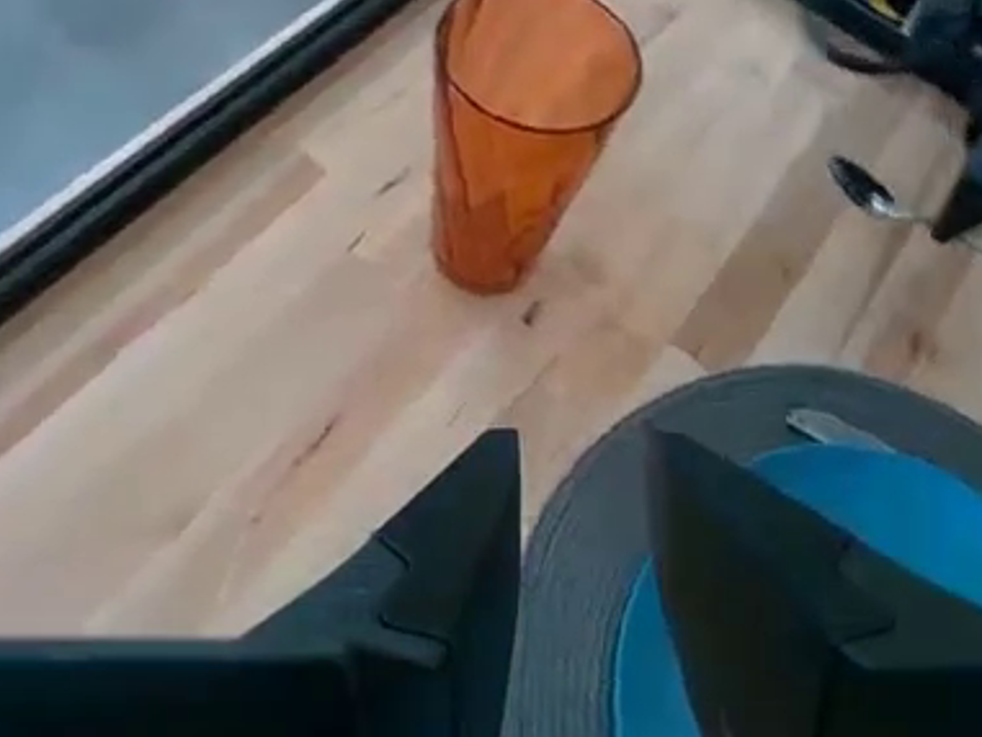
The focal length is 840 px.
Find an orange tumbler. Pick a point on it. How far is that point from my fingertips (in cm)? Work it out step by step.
Where the fingertips would meet: at (581, 473), depth ≈ 11.0 cm
Orange tumbler: at (534, 47), depth ≈ 40.5 cm
Ahead = object depth - fingertip depth = 40.5 - 11.0 = 29.5 cm
Right of the fingertips ≈ 0.5 cm
Down from the fingertips ≈ -15.5 cm
Distance = √(ahead² + right² + down²) = √(29.5² + 0.5² + (-15.5)²) = 33.3 cm
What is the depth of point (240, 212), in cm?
48.2
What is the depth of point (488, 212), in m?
0.412
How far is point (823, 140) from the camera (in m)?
0.591
